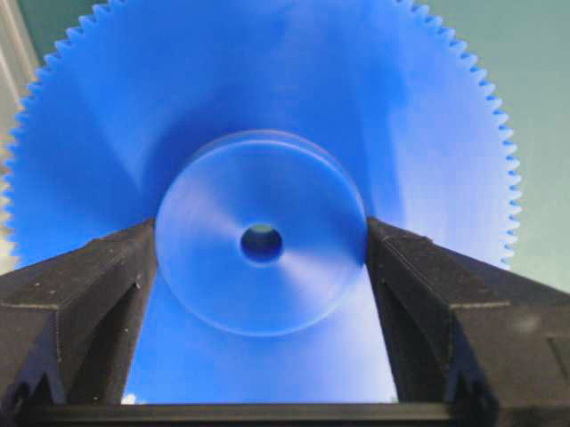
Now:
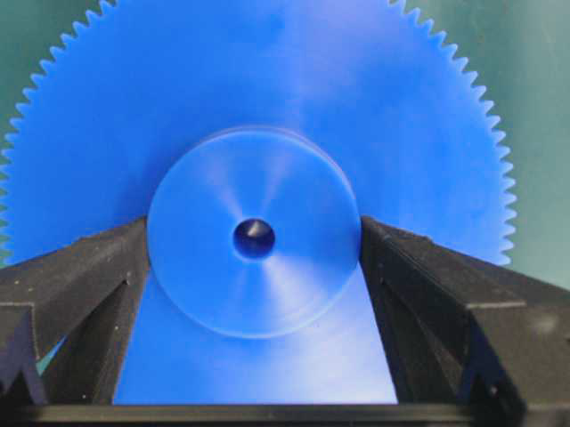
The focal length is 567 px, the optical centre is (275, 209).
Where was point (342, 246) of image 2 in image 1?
moved
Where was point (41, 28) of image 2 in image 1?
out of view
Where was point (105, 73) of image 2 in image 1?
out of view
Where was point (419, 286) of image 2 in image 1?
on the gripper
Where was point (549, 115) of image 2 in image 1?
out of view
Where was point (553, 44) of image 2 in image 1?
out of view
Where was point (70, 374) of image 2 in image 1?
on the gripper
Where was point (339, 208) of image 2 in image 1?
moved
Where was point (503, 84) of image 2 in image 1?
out of view
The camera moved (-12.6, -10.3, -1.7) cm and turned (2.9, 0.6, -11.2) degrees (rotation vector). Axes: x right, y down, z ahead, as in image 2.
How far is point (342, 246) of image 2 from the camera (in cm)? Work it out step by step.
Match in image 1: it moved, so can't triangulate
Estimated depth ≈ 16.5 cm
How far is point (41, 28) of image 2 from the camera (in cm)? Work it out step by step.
Match in image 1: out of view, so can't triangulate
Estimated depth ≈ 22.4 cm
